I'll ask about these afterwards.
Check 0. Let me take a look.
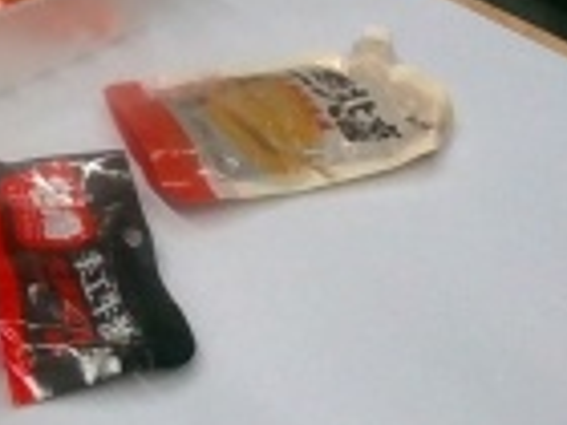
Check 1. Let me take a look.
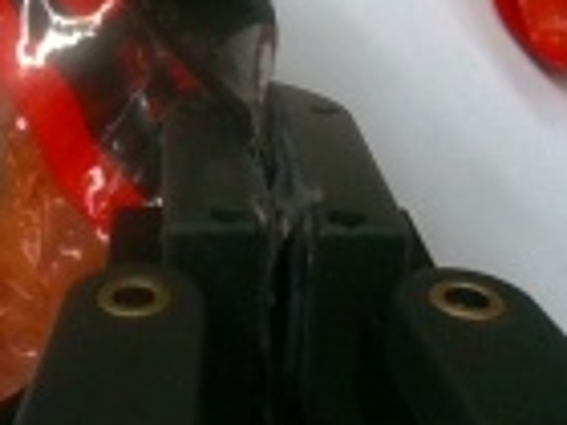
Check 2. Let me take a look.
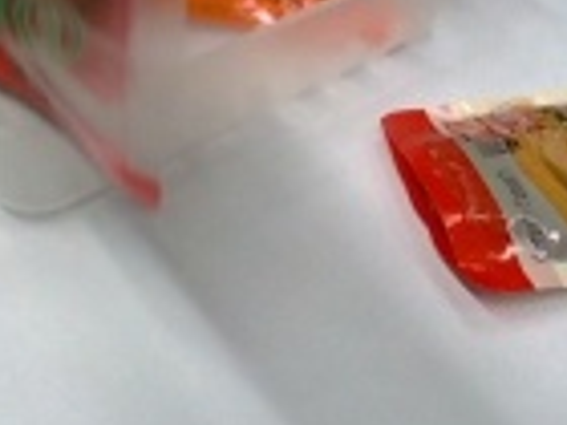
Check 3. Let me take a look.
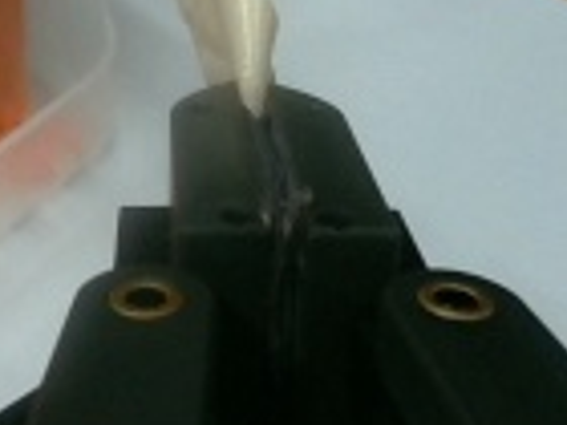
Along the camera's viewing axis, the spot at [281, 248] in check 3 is 8.3 cm out.
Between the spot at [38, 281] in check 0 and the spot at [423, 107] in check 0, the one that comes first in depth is the spot at [38, 281] in check 0.
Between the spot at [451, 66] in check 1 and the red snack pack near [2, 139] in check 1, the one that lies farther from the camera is the spot at [451, 66] in check 1.
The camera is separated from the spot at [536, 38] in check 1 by 21.5 cm.
